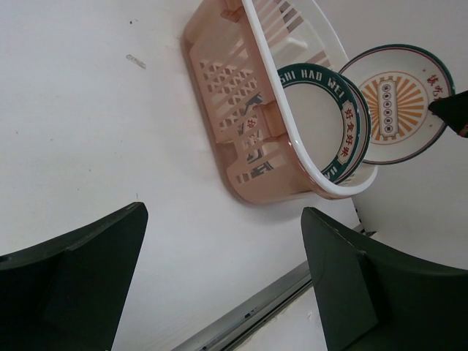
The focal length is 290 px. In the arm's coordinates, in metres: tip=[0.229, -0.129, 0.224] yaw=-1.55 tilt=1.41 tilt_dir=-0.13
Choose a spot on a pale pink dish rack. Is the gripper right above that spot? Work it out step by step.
Pale pink dish rack: at (236, 40)
Spot straight below the gripper: (85, 264)
Offset right in the picture ≈ 0.087 m
Offset up in the picture ≈ 0.290 m
Picture right, in the arm's axes = (cos(yaw), sin(yaw)) = (cos(-1.55), sin(-1.55)) = (0.021, -1.000)
Picture up, in the arm's axes = (-sin(yaw), cos(yaw)) = (1.000, 0.021)
Move = offset right · picture right + offset up · picture up = 0.087 · (0.021, -1.000) + 0.290 · (1.000, 0.021) = (0.292, -0.081) m
New position = tip + move = (0.229, -0.129) + (0.292, -0.081) = (0.521, -0.210) m
Distance to move = √(0.292² + (-0.081)²) = 0.303 m
Lined up (within 0.02 m)? 0.303 ≥ 0.02, so no
